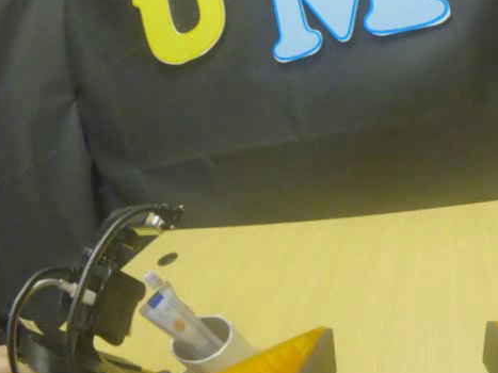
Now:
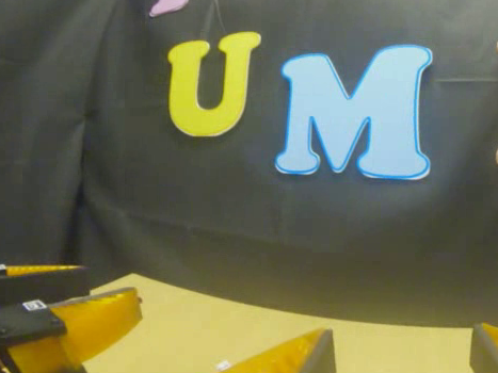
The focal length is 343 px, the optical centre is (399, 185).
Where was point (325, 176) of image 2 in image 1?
[333, 50]
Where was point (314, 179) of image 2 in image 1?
[321, 58]
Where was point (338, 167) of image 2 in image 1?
[344, 36]
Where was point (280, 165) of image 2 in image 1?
[280, 55]
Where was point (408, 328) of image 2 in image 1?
[475, 205]
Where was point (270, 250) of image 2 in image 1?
[297, 154]
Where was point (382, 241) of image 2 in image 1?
[419, 108]
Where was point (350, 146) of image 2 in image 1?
[351, 10]
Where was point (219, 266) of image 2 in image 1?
[249, 190]
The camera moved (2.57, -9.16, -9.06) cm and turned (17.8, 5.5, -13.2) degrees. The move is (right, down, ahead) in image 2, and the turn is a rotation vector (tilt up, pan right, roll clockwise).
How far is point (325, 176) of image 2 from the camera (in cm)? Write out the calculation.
In image 1: (333, 50)
Lens distortion: too large to triangulate
Estimated depth ≈ 70.9 cm
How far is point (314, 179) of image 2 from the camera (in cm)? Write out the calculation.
In image 1: (321, 58)
Lens distortion: too large to triangulate
Estimated depth ≈ 71.6 cm
